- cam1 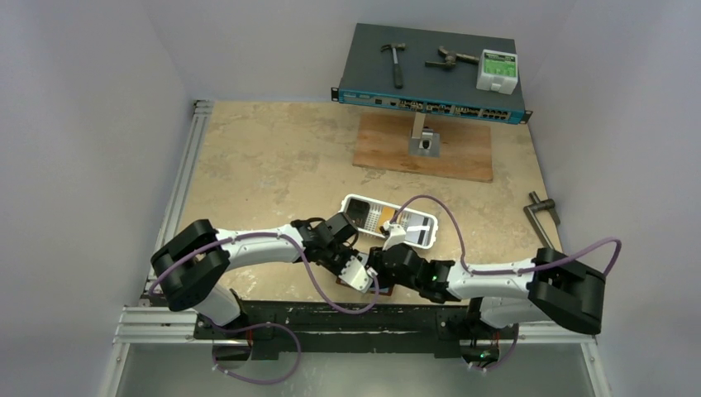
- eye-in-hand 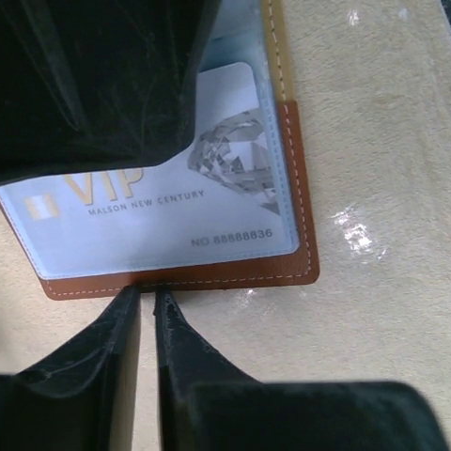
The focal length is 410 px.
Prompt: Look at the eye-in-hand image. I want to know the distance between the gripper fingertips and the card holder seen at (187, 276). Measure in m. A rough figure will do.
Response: Around 0.02 m

